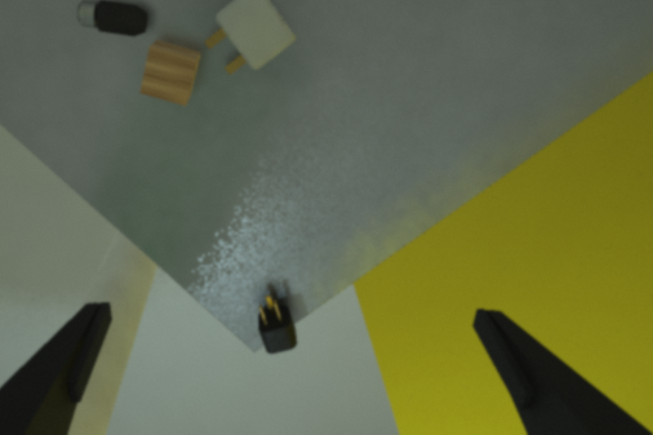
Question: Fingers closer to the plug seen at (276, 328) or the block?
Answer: The block.

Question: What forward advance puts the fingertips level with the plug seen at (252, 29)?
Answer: About 10.5 inches.

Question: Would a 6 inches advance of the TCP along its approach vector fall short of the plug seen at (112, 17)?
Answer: Yes.

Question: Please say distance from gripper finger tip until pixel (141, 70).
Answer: About 11.8 inches.

